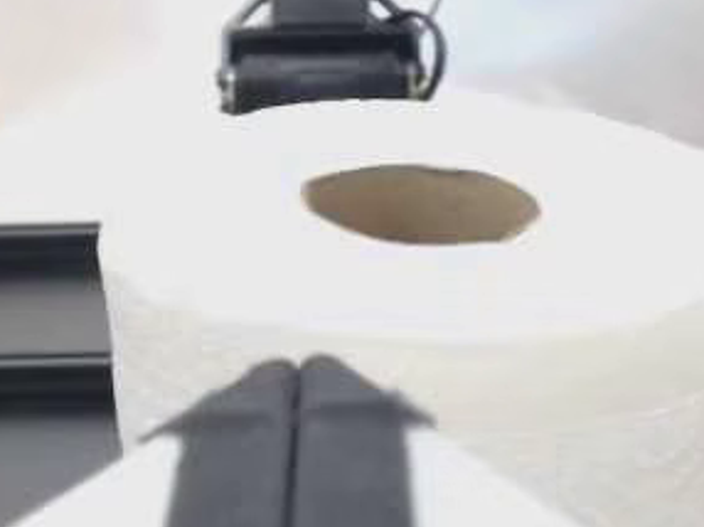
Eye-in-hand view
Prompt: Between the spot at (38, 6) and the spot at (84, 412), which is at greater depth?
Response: The spot at (38, 6).

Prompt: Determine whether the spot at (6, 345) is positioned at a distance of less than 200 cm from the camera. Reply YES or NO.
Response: YES.

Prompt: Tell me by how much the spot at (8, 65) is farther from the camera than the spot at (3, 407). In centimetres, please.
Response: About 29.4 cm.

